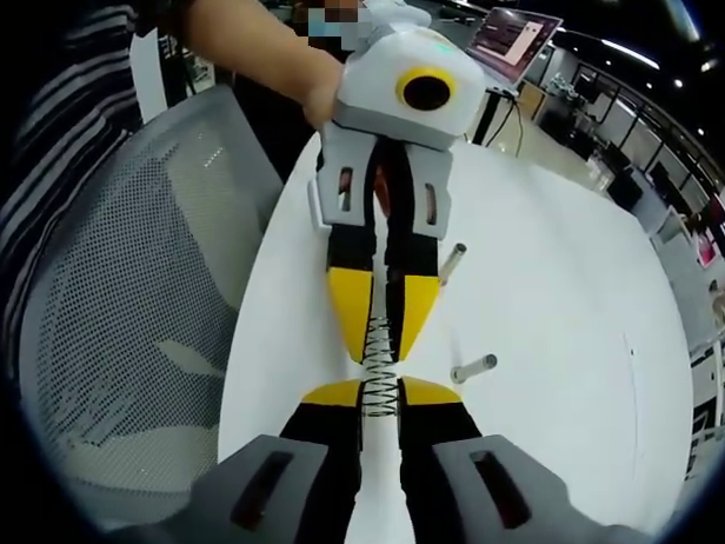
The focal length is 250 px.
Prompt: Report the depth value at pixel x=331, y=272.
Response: About 11.8cm

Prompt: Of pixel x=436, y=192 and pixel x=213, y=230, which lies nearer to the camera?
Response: Pixel x=436, y=192

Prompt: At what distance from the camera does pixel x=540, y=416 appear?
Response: About 17.7cm

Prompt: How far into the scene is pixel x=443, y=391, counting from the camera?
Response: About 8.8cm

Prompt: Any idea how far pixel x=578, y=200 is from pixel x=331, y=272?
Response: About 66.3cm

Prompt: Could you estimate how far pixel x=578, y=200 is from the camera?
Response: About 43.1cm

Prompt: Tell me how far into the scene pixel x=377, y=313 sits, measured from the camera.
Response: About 23.2cm

